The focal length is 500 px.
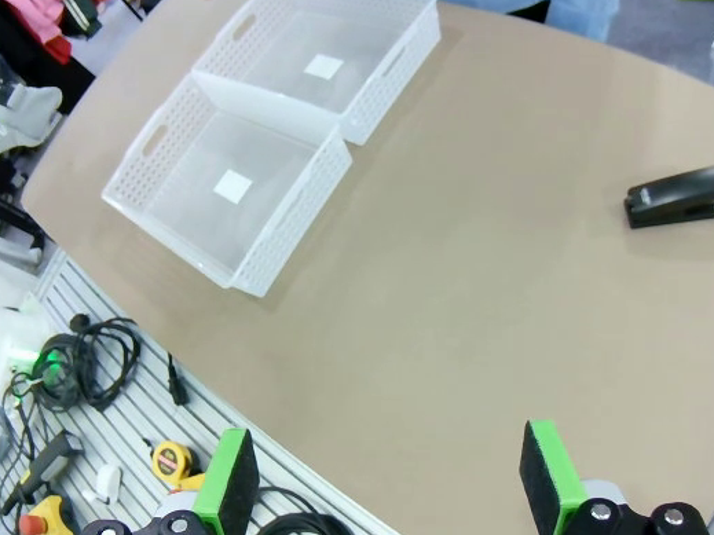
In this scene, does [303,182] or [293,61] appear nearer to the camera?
[303,182]

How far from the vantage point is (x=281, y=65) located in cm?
69.2

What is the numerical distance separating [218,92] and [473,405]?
1.713 feet

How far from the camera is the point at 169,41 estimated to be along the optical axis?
845mm

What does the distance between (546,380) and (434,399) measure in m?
0.11

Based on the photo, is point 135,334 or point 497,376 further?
point 135,334

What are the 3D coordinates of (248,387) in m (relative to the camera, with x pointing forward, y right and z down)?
(0.527, -0.119, 0.129)

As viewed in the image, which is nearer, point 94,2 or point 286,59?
point 286,59

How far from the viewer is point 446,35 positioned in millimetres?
609

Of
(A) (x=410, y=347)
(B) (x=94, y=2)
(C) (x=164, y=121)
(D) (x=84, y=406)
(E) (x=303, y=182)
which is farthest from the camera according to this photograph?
(B) (x=94, y=2)

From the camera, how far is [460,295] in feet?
1.58

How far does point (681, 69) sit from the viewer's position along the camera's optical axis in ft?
4.68

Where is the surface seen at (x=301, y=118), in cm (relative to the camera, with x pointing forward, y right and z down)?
(56.7, -6.5, -17.4)

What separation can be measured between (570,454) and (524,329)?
0.12 m

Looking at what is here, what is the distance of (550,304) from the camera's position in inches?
17.55

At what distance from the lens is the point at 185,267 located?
62.0 cm

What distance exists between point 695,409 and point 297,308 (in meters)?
0.41

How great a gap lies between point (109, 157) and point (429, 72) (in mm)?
547

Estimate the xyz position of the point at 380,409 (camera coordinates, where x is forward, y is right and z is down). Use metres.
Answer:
(0.469, 0.022, 0.136)

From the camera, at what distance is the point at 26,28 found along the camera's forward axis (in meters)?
1.42

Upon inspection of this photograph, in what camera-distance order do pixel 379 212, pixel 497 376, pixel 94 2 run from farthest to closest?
pixel 94 2 → pixel 379 212 → pixel 497 376

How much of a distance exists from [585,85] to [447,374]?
0.36 metres

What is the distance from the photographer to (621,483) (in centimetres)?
36.6
